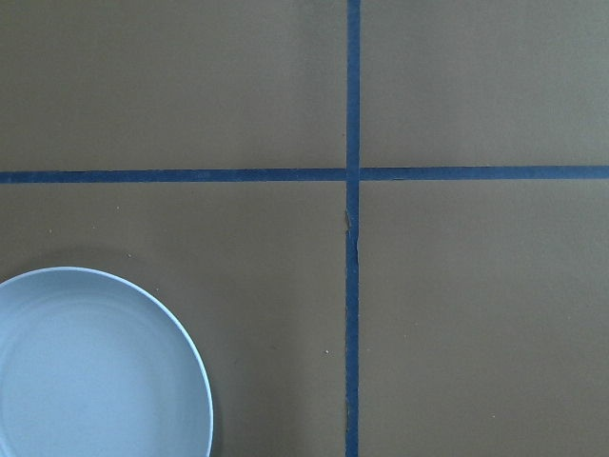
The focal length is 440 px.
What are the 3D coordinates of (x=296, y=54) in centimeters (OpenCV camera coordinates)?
(-0.7, -13.8, 35.2)

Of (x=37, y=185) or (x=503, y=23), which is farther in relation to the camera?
(x=37, y=185)

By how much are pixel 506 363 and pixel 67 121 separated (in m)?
0.404

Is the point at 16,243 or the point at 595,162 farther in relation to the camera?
the point at 16,243

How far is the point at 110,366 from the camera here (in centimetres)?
35.7

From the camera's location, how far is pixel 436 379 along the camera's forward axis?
34.5 cm

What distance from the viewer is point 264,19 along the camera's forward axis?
354 mm

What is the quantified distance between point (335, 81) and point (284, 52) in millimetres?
47

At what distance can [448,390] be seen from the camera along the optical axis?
344 mm

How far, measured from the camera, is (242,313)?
0.355 metres

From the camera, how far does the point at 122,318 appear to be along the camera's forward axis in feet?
1.161

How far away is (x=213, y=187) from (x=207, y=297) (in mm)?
90

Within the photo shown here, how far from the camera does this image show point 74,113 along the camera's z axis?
365mm

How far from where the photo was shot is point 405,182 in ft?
1.137

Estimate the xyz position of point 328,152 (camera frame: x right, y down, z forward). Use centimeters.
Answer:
(1.8, -5.9, 35.1)

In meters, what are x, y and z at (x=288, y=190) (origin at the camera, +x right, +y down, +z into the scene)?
(-0.014, -0.029, 0.353)

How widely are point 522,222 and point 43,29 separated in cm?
42.1

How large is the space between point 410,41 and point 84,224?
30.3 cm

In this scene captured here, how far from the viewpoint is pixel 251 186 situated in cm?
35.5

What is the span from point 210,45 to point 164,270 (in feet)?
0.615

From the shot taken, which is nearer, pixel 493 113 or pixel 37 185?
pixel 493 113
